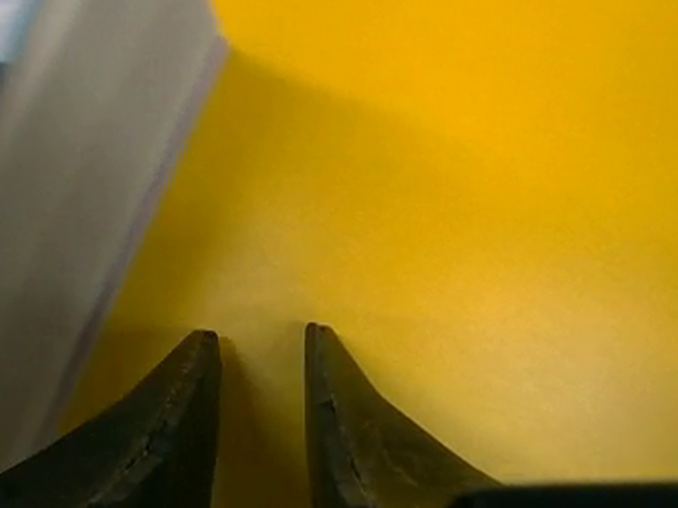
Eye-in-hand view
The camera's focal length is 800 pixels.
Depth of the surface at column 337, row 456 from the viewer?
[A] 60.2 cm [B] 16.7 cm [C] 8.8 cm [D] 31.7 cm
C
In this picture, how far from the camera is the surface at column 596, row 19?
[A] 28.9 cm [B] 8.8 cm [C] 4.9 cm [D] 16.0 cm
D
Say the depth of the surface at column 574, row 309.
[A] 8.7 cm [B] 15.2 cm
B
Camera-to-surface at column 222, row 269 range?
[A] 7.6 cm [B] 21.9 cm [C] 15.4 cm [D] 10.8 cm
C
Where along the depth axis is the surface at column 245, row 379, counting from the camera?
[A] 21.5 cm [B] 15.1 cm
B
